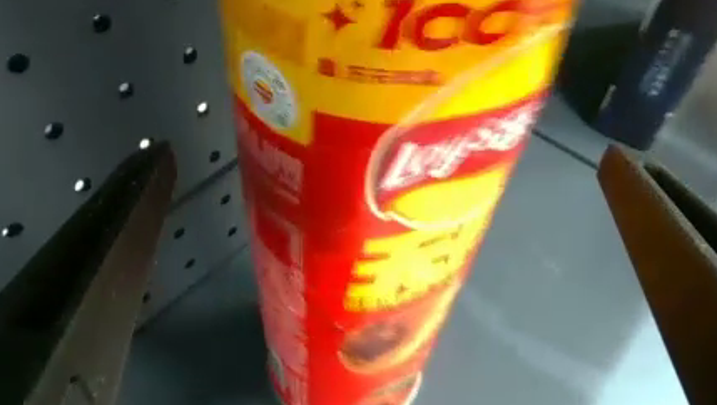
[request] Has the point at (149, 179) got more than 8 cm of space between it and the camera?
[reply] yep
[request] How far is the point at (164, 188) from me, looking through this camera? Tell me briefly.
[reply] The point at (164, 188) lies at roughly 11.5 cm from the camera.
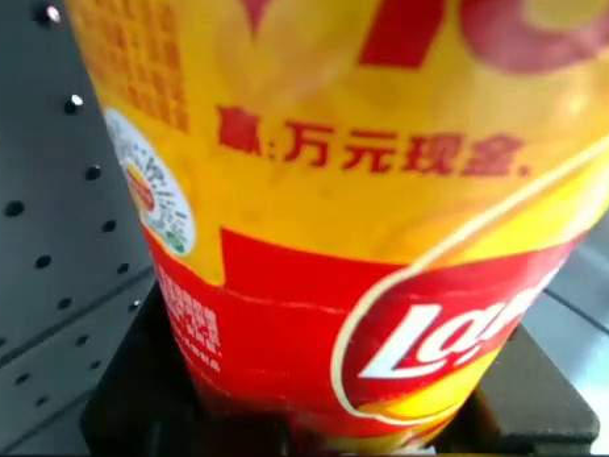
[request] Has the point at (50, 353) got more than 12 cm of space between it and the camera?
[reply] yep
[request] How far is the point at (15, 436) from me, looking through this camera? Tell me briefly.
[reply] The point at (15, 436) lies at roughly 17.4 cm from the camera.
